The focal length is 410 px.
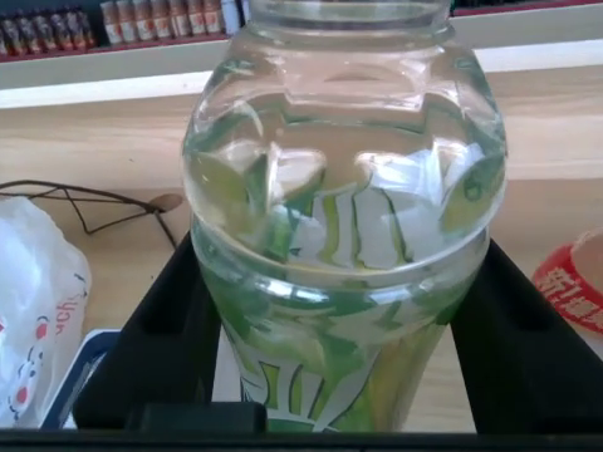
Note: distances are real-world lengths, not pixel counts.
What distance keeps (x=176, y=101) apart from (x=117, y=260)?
19.3 centimetres

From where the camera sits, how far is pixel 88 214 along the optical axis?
527 millimetres

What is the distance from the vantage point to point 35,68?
42.8 cm

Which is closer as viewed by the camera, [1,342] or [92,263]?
[1,342]

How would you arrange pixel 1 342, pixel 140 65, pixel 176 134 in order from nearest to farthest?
1. pixel 1 342
2. pixel 140 65
3. pixel 176 134

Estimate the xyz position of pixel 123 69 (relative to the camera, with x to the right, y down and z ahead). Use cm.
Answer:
(-16.4, -14.5, 38.3)

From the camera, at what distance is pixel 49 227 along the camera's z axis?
1.214 feet

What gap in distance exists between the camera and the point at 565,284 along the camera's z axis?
122 millimetres

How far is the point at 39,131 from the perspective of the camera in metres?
0.535

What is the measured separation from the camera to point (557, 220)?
40.9cm

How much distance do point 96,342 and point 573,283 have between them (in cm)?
25.9

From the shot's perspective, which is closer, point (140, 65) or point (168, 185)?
point (140, 65)

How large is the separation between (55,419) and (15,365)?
91 millimetres

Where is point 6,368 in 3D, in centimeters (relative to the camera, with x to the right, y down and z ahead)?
(-20.6, 10.0, 29.0)

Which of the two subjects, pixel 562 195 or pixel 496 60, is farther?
pixel 562 195

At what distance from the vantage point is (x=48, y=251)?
0.350m

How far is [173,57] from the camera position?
39.7 cm

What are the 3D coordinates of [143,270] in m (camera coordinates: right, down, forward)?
(-0.160, 0.045, 0.424)

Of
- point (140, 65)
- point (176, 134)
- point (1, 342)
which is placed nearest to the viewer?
point (1, 342)

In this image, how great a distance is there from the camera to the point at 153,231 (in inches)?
18.84

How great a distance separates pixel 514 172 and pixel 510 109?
0.256ft

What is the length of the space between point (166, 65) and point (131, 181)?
0.226 m

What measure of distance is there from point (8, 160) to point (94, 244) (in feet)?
0.737
